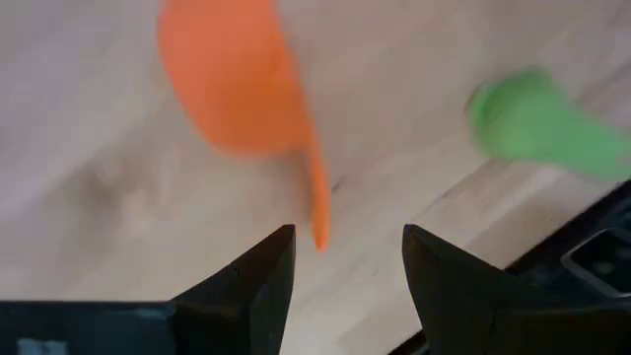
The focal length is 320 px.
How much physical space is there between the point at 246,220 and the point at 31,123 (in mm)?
112

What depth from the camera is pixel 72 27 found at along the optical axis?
13.8 cm

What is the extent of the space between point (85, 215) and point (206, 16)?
0.389 ft

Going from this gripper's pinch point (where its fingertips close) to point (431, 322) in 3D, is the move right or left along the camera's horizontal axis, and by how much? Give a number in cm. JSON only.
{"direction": "right", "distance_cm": 2.0}

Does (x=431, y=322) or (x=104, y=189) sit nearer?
(x=431, y=322)

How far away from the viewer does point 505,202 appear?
240mm

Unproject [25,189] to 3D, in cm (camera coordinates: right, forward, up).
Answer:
(-14.2, 15.3, -0.4)

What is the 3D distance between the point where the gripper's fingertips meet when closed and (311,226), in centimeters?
9.4

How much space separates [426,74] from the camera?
0.620ft

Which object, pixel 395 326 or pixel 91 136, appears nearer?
pixel 91 136

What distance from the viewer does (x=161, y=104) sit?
0.515 feet

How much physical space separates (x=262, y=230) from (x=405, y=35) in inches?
5.50

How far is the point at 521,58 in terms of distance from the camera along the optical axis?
0.20 m

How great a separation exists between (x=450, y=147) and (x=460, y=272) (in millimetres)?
155

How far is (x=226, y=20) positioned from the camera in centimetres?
15.2

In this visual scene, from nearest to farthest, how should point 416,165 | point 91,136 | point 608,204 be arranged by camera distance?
point 91,136
point 416,165
point 608,204

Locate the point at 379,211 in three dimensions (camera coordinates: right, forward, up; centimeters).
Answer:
(4.0, 21.2, -2.0)

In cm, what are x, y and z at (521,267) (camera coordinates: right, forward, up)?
(16.6, 25.8, -7.1)

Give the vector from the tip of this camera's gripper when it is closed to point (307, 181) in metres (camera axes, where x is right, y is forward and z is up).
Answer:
(-0.017, 0.082, 0.018)

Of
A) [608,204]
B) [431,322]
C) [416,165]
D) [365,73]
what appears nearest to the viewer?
[431,322]

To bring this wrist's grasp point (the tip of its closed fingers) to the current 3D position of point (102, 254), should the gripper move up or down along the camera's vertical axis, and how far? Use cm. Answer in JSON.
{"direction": "down", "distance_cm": 2.2}

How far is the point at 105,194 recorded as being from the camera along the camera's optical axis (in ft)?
0.54

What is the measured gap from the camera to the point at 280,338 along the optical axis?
0.277 feet

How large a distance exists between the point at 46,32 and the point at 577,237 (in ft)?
1.19

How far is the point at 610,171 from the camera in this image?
25.2 centimetres

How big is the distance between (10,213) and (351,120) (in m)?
0.18

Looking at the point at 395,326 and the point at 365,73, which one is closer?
the point at 365,73
